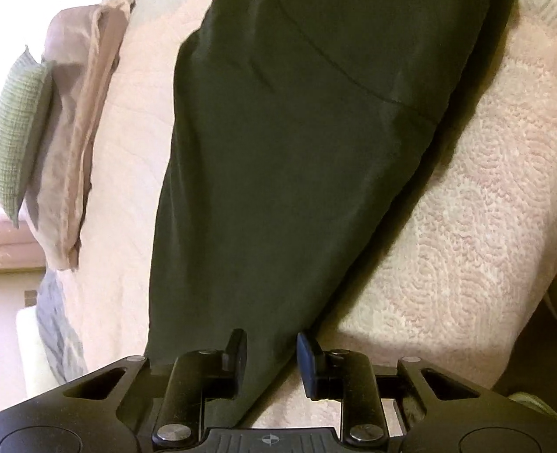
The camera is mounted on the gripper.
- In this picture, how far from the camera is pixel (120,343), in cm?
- Approximately 47.3 cm
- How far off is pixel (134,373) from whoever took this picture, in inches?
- Approximately 2.9 in
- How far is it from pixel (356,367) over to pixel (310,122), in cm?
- Approximately 10.8 cm
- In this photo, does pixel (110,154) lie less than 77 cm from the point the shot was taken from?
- Yes
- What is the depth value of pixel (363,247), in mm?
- Approximately 159 mm
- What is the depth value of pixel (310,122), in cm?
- Approximately 14.8 cm
